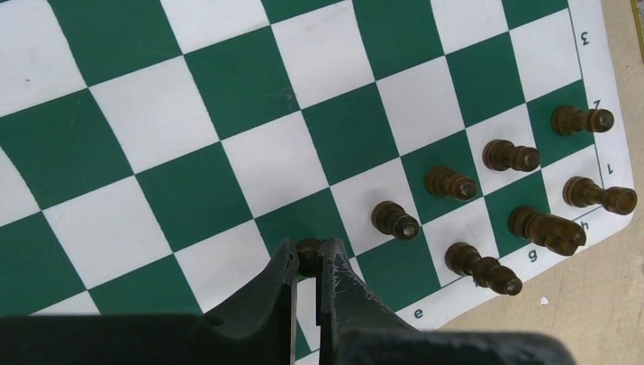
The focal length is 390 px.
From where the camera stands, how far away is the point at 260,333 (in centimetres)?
6.8

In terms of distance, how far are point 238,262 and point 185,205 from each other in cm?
3.4

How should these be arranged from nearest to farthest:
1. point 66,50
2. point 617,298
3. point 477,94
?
point 66,50 < point 477,94 < point 617,298

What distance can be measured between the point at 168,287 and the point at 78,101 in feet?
0.28

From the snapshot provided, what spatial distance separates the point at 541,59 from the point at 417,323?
15.1 cm

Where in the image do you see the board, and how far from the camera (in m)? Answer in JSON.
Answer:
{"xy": [176, 115], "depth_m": 0.161}

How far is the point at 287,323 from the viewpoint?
0.353ft

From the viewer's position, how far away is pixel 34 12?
0.476 feet

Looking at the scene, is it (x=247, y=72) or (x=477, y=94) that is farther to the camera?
(x=477, y=94)

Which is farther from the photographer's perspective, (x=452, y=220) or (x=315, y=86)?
(x=452, y=220)

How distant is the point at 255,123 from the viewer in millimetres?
168

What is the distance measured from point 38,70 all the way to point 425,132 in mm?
162

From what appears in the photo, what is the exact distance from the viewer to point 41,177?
0.505 ft

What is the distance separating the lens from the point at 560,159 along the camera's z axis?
0.20 metres

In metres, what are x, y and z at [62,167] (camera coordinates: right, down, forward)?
(-0.102, -0.006, 0.155)

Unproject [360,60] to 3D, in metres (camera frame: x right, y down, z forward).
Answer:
(0.018, -0.054, 0.173)

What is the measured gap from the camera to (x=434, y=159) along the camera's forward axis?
18.8 centimetres

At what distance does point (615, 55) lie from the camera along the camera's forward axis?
20.2 cm
